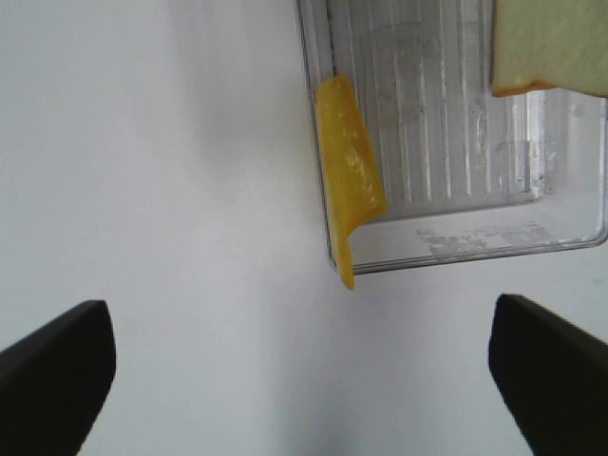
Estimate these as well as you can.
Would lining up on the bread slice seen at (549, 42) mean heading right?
Yep
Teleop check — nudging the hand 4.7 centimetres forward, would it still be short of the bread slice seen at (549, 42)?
Yep
